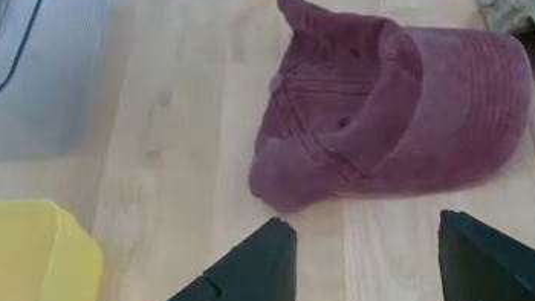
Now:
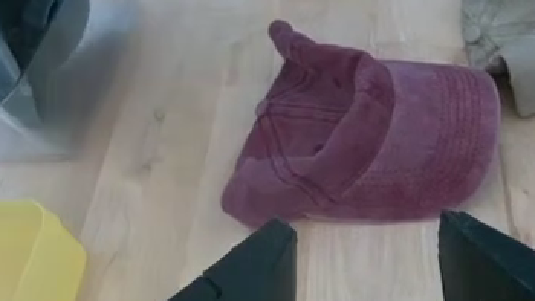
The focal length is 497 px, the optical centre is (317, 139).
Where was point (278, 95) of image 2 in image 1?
[293, 69]
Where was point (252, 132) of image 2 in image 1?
[269, 109]
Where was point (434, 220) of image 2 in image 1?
[467, 192]
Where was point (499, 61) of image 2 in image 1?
[526, 22]
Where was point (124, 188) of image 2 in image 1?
[135, 178]
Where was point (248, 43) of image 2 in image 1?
[251, 16]
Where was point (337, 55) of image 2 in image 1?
[356, 24]
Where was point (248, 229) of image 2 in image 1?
[274, 212]
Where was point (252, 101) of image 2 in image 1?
[263, 77]
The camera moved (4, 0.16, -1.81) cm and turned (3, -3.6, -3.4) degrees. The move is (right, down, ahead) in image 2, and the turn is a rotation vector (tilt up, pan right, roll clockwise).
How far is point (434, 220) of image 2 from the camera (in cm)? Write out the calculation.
In image 1: (467, 192)
Lens distortion: small
Without the rotation = (467, 192) rotated by (-3, 3.6, 3.4) degrees = (499, 230)
Disparity in x = 499 - 434 = 65 px
Pixels from centre = 499 - 317 = 182 px
Depth = (focal length * move right - pixels from centre * move ahead) / disparity = (497 * 4 - 182 * (-1.81)) / 65 = (1988 - (-329.42)) / 65 = 2317.42 / 65 = 35.7 cm
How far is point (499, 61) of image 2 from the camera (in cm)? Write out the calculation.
In image 1: (526, 22)
Lens distortion: small
Without the rotation = (526, 22) rotated by (-3, 3.6, 3.4) degrees = (567, 60)
Disparity in x = 567 - 499 = 68 px
Pixels from centre = 567 - 317 = 250 px
Depth = (focal length * move right - pixels from centre * move ahead) / disparity = (497 * 4 - 250 * (-1.81)) / 68 = (1988 - (-452.5)) / 68 = 2440.5 / 68 = 35.9 cm
